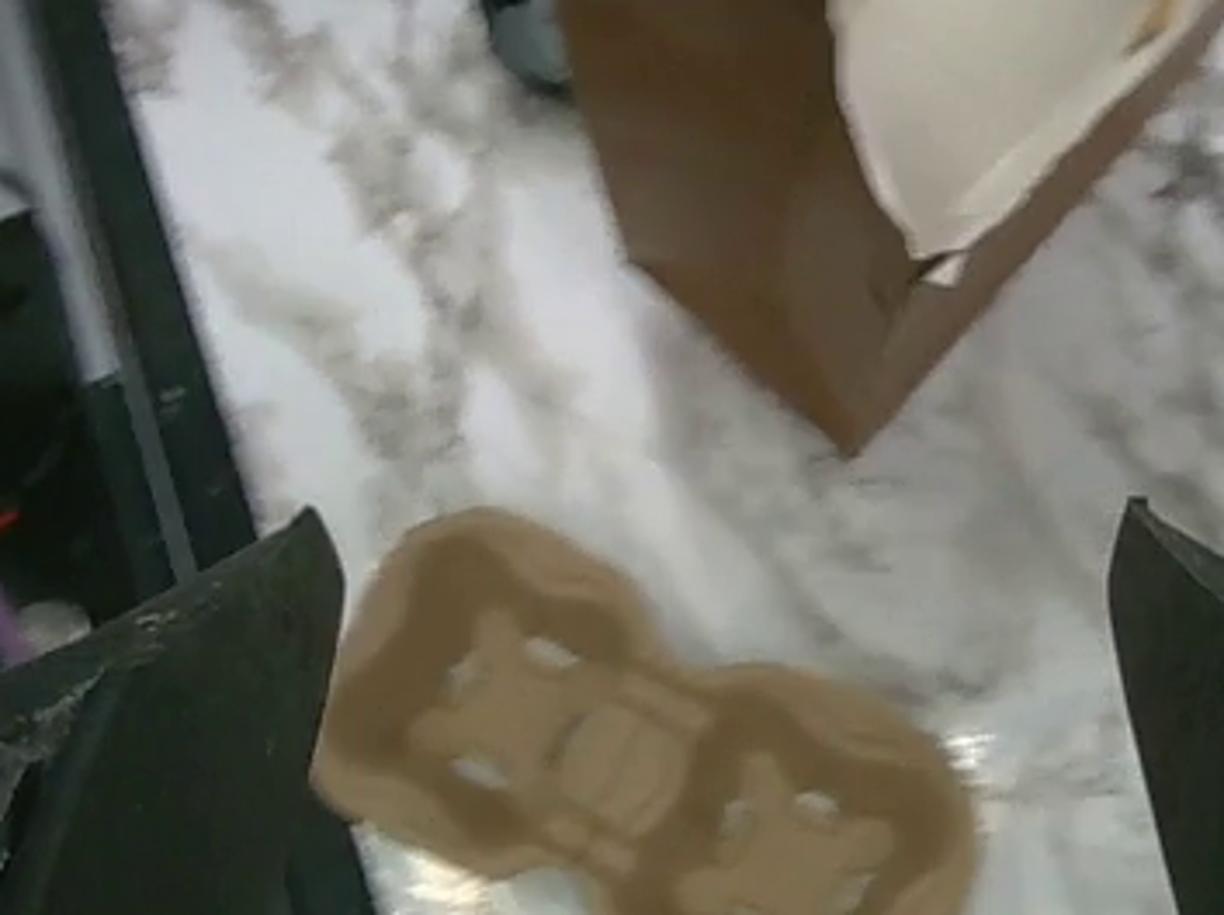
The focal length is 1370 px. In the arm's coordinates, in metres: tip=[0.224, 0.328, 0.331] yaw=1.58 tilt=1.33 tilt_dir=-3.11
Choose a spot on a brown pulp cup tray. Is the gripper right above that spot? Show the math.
Brown pulp cup tray: pixel (761, 833)
Where the gripper would land: (827, 888)
Offset right in the picture ≈ -0.021 m
Offset up in the picture ≈ 0.017 m
Picture right, in the arm's axes = (cos(yaw), sin(yaw)) = (cos(1.58), sin(1.58)) = (-0.009, 1.000)
Picture up, in the arm's axes = (-sin(yaw), cos(yaw)) = (-1.000, -0.009)
Move = offset right * picture right + offset up * picture up = -0.021 * (-0.009, 1.000) + 0.017 * (-1.000, -0.009) = (-0.017, -0.021) m
New position = tip + move = (0.224, 0.328) + (-0.017, -0.021) = (0.207, 0.307) m
Length of the move = sqrt((-0.017)^2 + (-0.021)^2) = 0.027 m
Lined up (within 0.02 m)? 0.027 >= 0.02, so no
